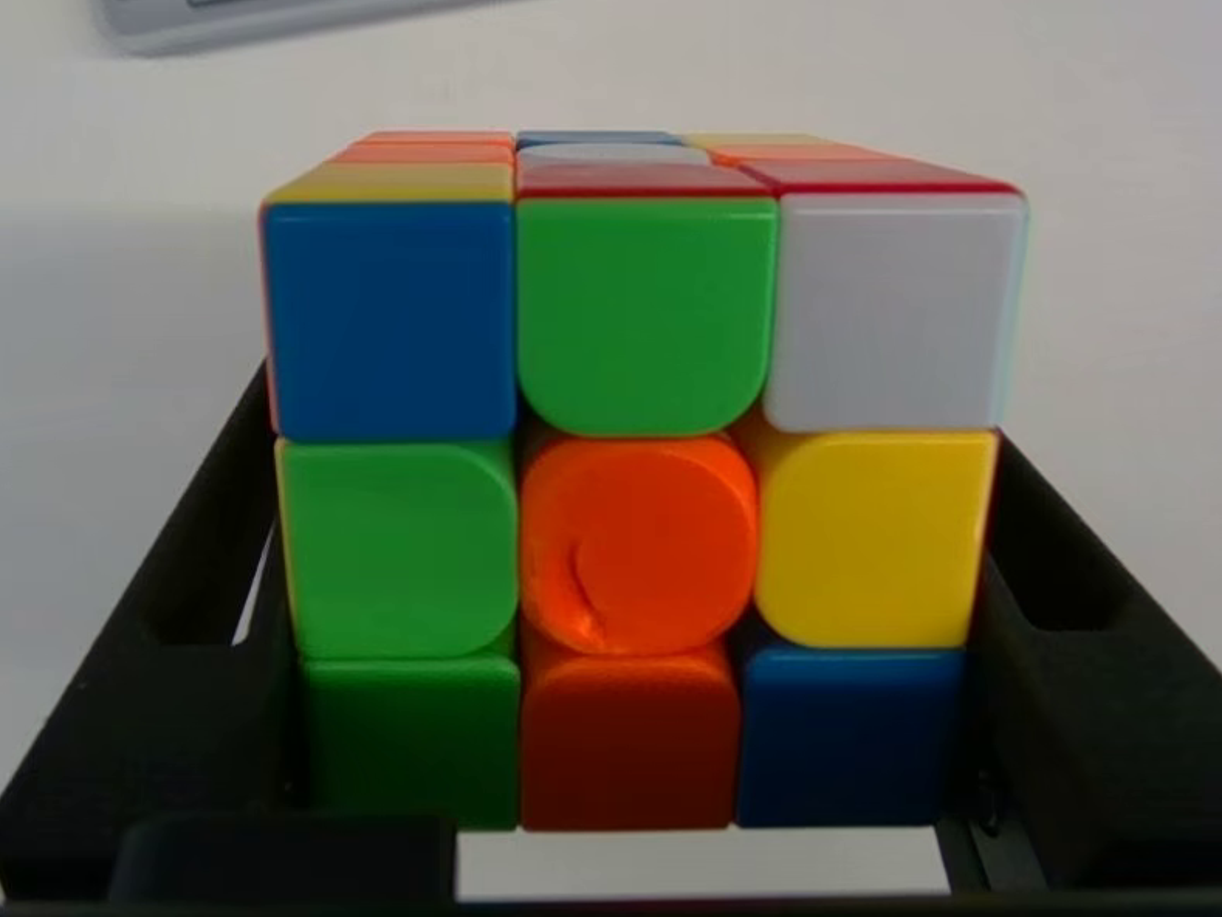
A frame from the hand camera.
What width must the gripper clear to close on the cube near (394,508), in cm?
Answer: 1.8 cm.
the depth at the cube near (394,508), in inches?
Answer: 3.1 in.
